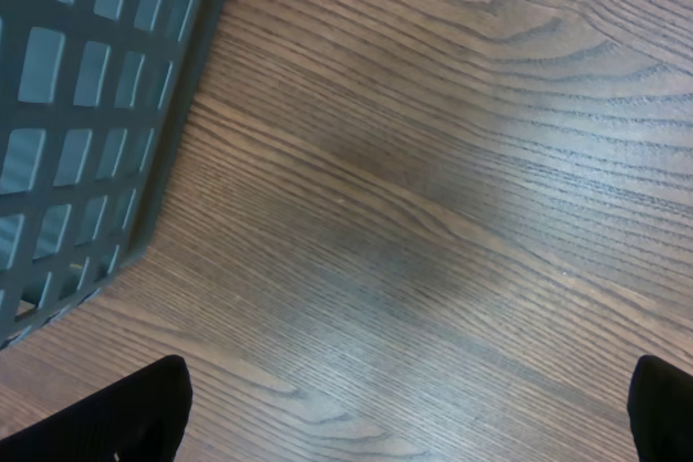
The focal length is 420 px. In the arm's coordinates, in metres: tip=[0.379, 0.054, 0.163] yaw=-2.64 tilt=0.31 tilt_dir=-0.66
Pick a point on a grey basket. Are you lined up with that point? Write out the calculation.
Grey basket: pixel (98, 59)
Spot straight below the gripper: (437, 239)
Offset right in the picture: about -0.133 m
Offset up in the picture: about 0.089 m
Picture right, in the arm's axes = (cos(yaw), sin(yaw)) = (cos(-2.64), sin(-2.64)) = (-0.877, -0.481)
Picture up, in the arm's axes = (-sin(yaw), cos(yaw)) = (0.481, -0.877)
Move = offset right * picture right + offset up * picture up = -0.133 * (-0.877, -0.481) + 0.089 * (0.481, -0.877) = (0.159, -0.014) m
Goal = tip + move = (0.379, 0.054) + (0.159, -0.014) = (0.538, 0.040) m
Length of the move = sqrt(0.159^2 + (-0.014)^2) = 0.160 m
Lined up (within 0.02 m)? 0.160 >= 0.02, so no
